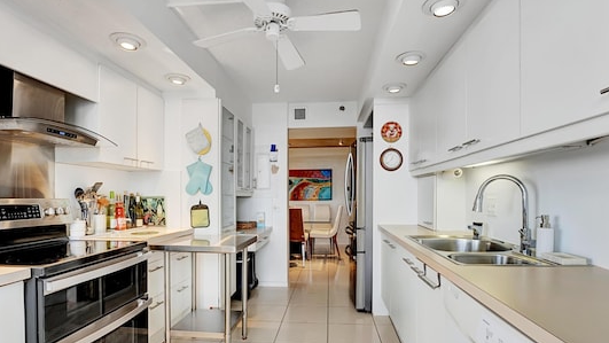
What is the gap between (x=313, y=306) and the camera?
3482 millimetres

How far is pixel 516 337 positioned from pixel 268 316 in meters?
2.72

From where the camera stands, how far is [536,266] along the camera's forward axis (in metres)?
1.36

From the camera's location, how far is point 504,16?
1.53 meters

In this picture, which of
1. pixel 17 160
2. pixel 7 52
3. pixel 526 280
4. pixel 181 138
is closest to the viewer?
pixel 526 280

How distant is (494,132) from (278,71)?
2278 millimetres

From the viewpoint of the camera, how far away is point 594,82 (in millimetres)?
994

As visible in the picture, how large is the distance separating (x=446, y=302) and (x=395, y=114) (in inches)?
92.8

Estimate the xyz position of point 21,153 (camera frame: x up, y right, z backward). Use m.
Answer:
(0.11, -1.77, -1.94)

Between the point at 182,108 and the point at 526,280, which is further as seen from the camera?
the point at 182,108

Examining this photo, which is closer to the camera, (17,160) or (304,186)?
(17,160)

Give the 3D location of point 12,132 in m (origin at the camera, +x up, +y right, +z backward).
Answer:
(0.20, -1.54, -1.64)

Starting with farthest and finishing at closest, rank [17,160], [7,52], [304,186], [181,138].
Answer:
[304,186]
[181,138]
[17,160]
[7,52]

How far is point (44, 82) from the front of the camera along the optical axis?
181 cm

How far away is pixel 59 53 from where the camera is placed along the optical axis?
1889mm

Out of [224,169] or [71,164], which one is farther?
[224,169]

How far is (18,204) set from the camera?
1841mm

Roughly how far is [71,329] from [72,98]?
5.20 ft

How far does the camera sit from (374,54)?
8.98 ft

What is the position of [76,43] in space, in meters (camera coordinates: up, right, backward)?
(0.81, -1.45, -2.02)

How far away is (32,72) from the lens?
5.62 ft

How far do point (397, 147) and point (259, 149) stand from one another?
1872 millimetres

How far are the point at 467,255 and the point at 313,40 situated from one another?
1.96 m
